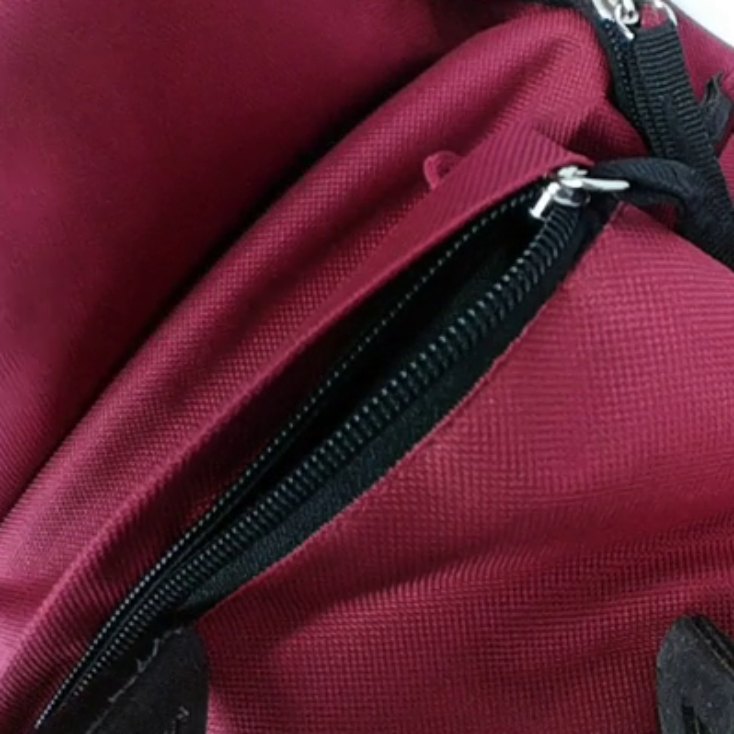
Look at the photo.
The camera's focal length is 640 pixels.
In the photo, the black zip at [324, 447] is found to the left of the gripper.
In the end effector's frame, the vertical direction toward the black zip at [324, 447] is up.
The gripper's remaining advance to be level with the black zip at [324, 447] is 1.1 centimetres.
